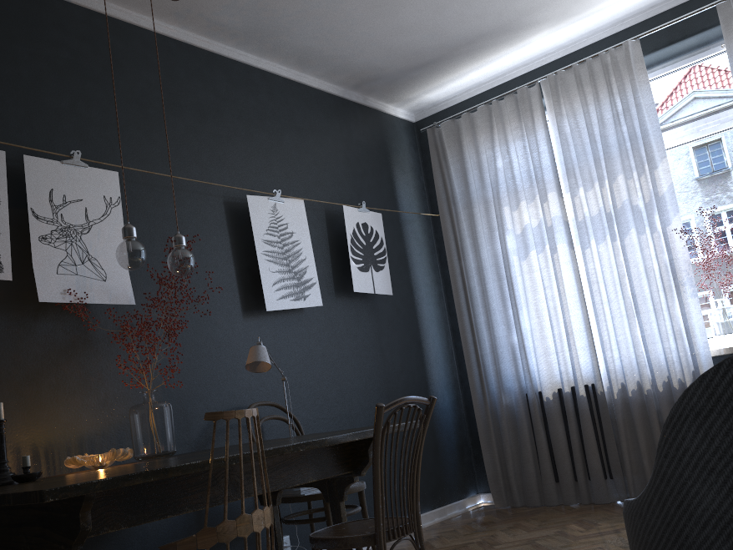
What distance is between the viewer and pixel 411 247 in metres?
5.44

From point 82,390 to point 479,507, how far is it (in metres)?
3.09

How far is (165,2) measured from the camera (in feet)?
12.6

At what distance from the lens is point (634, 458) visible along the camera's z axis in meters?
4.51

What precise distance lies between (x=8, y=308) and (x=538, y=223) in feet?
10.9

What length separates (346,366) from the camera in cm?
456

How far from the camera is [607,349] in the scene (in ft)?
15.1

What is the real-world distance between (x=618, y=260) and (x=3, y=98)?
11.4 feet

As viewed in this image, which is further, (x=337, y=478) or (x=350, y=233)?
(x=350, y=233)

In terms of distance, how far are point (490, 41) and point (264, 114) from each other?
5.10 feet

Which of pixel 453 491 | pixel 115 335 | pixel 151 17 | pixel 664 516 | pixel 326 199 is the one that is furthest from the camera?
pixel 453 491

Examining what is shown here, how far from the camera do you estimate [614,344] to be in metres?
4.62

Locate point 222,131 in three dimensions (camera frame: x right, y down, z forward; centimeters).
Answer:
(-82, -81, 420)

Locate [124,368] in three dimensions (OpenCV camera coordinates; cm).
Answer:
(-102, 39, 309)

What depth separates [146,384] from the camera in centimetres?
314

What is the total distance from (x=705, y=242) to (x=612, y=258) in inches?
21.8

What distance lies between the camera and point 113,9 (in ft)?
12.4

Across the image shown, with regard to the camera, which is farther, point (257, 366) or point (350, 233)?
point (350, 233)

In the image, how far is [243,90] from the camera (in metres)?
4.42

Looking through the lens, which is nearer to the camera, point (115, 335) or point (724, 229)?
point (115, 335)

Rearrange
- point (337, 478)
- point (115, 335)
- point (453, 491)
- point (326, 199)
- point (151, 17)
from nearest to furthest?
point (337, 478) < point (115, 335) < point (151, 17) < point (326, 199) < point (453, 491)

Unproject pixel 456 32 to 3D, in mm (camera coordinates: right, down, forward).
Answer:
(557, -1504, 4654)

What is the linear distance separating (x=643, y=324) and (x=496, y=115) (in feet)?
5.75
